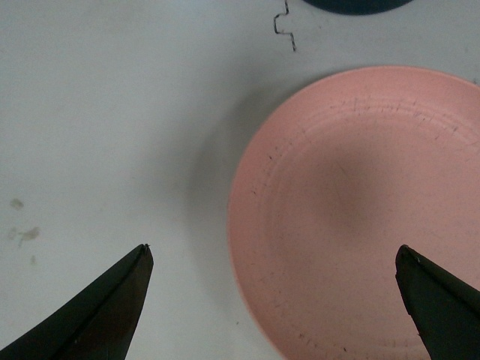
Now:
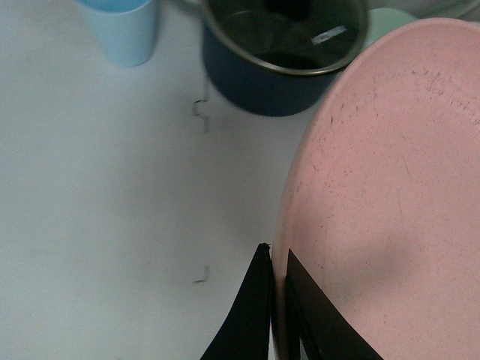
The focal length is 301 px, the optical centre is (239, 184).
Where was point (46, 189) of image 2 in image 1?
[132, 147]
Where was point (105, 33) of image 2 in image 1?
out of view
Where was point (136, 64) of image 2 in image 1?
out of view
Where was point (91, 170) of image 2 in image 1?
[172, 120]
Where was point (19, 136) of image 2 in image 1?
[95, 97]
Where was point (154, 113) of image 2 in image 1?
[230, 42]
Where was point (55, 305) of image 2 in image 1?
[162, 268]
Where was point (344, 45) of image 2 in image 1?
out of view
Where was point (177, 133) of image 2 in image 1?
[260, 59]
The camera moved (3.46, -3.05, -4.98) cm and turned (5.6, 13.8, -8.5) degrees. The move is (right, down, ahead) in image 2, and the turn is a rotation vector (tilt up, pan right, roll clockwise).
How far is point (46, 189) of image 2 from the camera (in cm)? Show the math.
Match in image 1: (132, 147)
Lens distortion: small
Corrected for the turn = (132, 147) rotated by (-5.6, -13.8, 8.5) degrees = (48, 151)
Parallax in y = 151 - 189 = -38 px
Pixels from centre = 151 - 184 = -33 px
Depth = (focal length · move down - pixels from centre · move ahead) / parallax = (301 · (-3.05) - (-33) · (-4.98)) / (-38) = (-918.05 - 164.34) / (-38) = -1082.39 / (-38) = 28.5 cm
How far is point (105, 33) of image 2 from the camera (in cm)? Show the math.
Match in image 1: out of view, so can't triangulate
Estimated depth ≈ 27.8 cm
